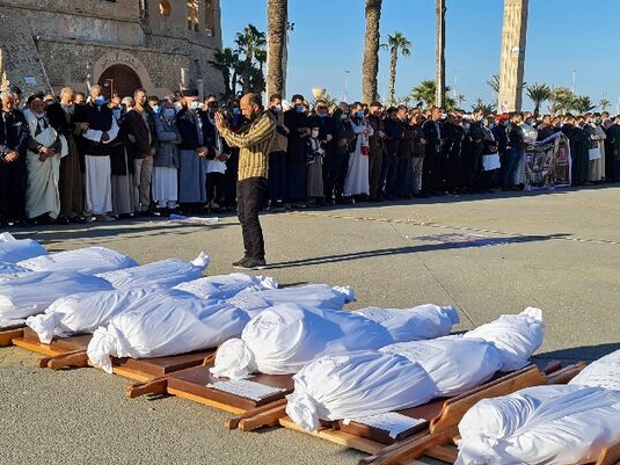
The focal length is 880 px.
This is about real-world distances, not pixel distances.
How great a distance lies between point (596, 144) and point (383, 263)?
62.3ft

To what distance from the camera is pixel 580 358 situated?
6.48 metres

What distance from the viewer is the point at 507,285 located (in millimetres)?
9219

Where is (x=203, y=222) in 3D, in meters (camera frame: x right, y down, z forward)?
(-1.70, -0.17, 13.88)

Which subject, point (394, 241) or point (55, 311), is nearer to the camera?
point (55, 311)

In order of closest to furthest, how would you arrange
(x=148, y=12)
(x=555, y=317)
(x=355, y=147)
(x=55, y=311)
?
(x=55, y=311) < (x=555, y=317) < (x=355, y=147) < (x=148, y=12)

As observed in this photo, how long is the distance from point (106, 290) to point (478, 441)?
3.43 metres

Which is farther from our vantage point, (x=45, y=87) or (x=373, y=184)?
(x=45, y=87)

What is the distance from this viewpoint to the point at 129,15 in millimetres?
39705

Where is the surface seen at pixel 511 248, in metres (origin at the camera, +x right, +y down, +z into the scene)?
(2.68, 0.21, 11.95)

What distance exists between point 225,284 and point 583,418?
3447 mm

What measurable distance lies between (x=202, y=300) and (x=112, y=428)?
5.25 feet

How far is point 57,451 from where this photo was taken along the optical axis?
4.33 meters

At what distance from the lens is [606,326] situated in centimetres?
752

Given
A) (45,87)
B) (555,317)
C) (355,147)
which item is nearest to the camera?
(555,317)

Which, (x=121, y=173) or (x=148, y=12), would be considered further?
(x=148, y=12)

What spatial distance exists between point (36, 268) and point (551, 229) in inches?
373

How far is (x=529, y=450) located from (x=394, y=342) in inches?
69.8

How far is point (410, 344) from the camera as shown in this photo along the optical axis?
539 centimetres

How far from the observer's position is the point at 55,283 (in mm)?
6603

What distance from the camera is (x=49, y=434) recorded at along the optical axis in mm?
4563

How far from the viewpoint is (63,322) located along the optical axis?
19.9 ft

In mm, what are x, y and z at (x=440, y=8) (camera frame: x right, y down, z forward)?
(4910, -8428, 33399)
